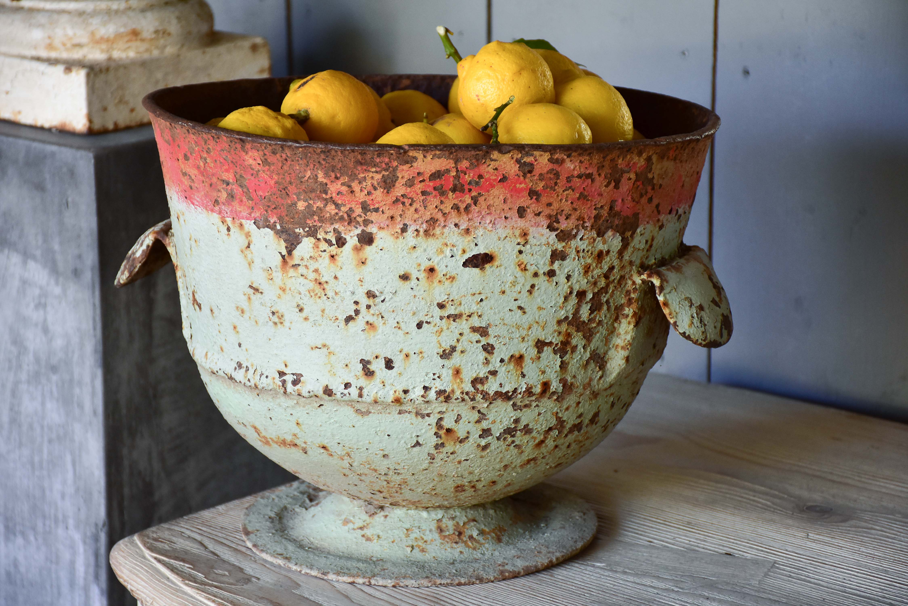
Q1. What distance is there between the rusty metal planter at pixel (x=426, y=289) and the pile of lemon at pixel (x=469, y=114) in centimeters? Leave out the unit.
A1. 17.4

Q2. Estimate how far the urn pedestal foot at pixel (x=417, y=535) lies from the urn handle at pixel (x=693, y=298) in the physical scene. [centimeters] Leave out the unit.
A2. 28.3

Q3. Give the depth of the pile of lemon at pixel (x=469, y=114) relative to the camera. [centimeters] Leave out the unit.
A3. 108.7

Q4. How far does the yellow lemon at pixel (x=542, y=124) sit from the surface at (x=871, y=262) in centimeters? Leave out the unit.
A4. 53.3

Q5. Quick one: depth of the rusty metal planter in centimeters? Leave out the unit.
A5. 97.6

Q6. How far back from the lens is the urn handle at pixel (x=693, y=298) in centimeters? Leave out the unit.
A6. 102.4

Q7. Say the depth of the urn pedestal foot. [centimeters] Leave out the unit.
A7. 111.9

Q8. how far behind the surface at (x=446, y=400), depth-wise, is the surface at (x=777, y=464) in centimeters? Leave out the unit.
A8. 30.8

